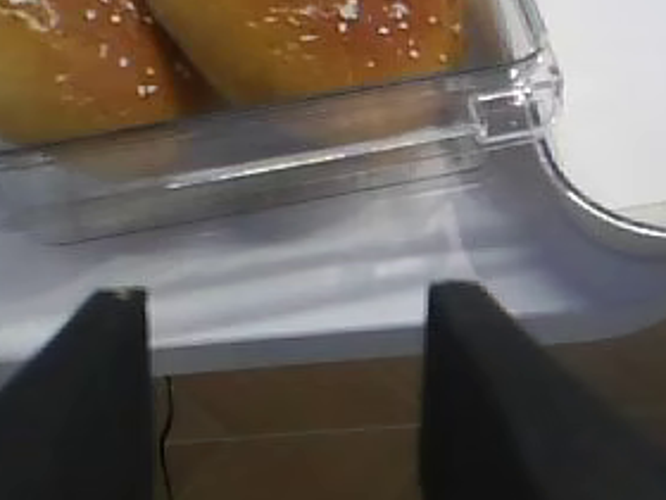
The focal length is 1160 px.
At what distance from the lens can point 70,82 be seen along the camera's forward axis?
0.250 metres

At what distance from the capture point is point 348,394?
109.7cm

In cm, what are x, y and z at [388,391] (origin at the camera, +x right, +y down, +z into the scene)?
(5.1, 13.0, 110.1)

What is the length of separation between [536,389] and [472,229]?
202mm

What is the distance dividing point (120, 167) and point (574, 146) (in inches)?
4.85

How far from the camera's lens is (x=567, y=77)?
1.050ft

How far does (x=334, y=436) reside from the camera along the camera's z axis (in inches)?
42.57

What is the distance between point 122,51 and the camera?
25.7 cm

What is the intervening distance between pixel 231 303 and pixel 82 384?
0.192 meters

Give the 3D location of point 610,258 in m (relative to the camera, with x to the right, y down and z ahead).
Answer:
(0.068, 0.002, 0.292)

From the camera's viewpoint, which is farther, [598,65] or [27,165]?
[598,65]

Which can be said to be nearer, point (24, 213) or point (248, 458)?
point (24, 213)

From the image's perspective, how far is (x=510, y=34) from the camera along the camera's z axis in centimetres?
27.0

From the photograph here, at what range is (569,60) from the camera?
322mm

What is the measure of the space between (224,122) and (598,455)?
0.578 ft

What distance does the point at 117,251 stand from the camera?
0.961 feet

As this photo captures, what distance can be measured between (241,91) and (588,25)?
11.8 cm

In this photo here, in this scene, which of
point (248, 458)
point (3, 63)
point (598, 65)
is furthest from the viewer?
point (248, 458)

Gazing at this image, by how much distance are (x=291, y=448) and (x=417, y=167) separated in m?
0.820

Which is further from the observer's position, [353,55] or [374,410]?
[374,410]

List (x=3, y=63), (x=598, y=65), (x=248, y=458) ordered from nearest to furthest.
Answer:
(x=3, y=63)
(x=598, y=65)
(x=248, y=458)

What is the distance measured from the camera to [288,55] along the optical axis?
0.831 ft

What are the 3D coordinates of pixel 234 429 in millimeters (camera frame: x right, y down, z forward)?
(-92, 165, 1091)
